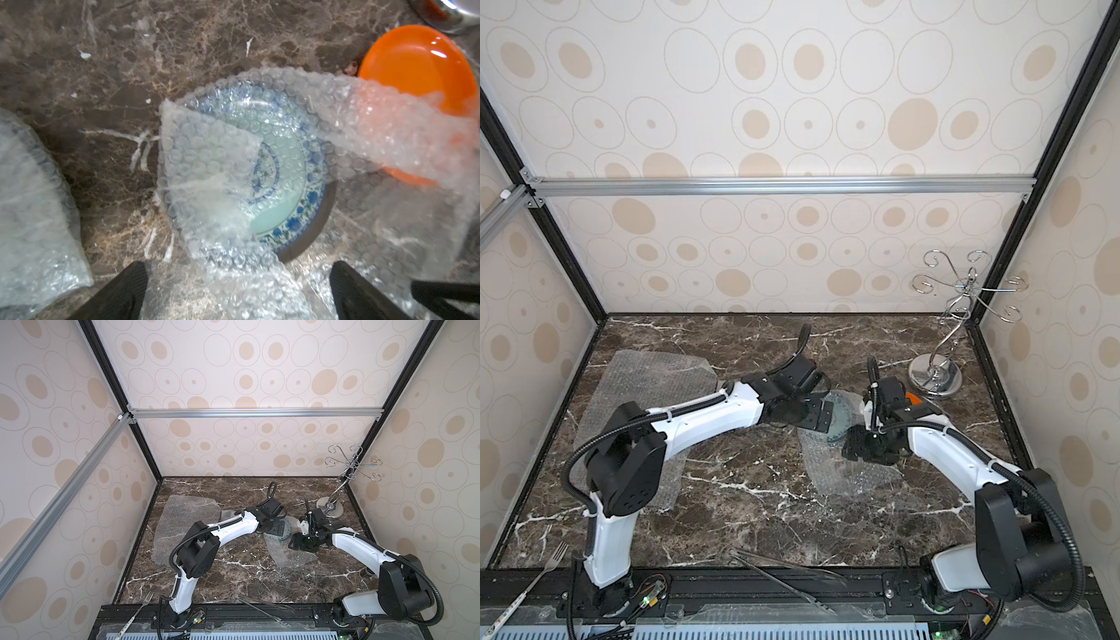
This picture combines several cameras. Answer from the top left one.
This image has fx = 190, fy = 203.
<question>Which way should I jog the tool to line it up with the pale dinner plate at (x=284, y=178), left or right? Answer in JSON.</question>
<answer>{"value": "right"}</answer>
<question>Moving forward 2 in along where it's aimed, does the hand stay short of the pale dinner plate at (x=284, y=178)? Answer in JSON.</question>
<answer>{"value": true}</answer>
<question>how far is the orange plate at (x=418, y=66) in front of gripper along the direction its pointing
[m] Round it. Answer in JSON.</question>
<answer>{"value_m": 0.16}</answer>
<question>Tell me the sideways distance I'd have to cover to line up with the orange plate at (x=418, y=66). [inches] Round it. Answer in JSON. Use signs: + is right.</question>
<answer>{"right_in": 8}</answer>
